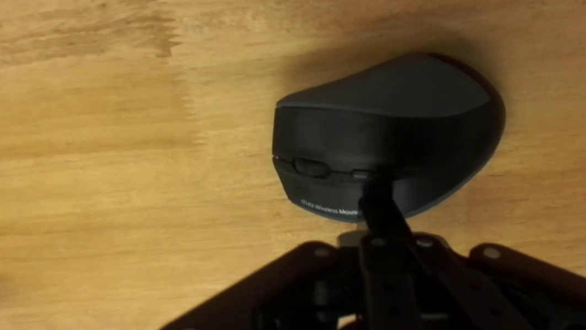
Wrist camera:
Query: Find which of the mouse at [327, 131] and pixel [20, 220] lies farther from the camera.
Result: pixel [20, 220]
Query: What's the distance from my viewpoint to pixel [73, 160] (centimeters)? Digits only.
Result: 21.2
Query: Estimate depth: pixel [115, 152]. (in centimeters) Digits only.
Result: 20.8
